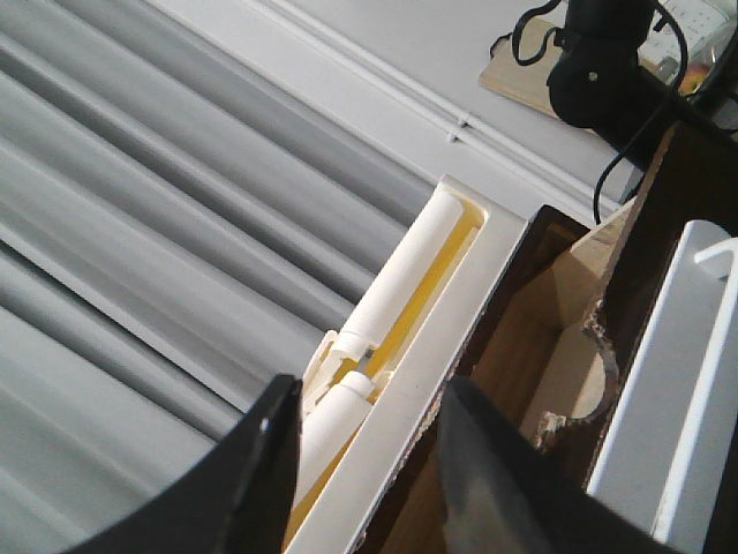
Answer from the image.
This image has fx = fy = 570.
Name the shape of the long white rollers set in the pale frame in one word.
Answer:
Cylindrical
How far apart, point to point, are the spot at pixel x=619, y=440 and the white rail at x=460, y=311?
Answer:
About 0.167 m.
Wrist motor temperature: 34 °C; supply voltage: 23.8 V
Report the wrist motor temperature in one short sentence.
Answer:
The wrist motor temperature is 34 °C.
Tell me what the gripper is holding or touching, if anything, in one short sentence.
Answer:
The gripper doesn't appear to be holding anything.
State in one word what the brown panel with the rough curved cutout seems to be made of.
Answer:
Wood
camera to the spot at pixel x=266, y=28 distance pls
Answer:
About 1.158 m.
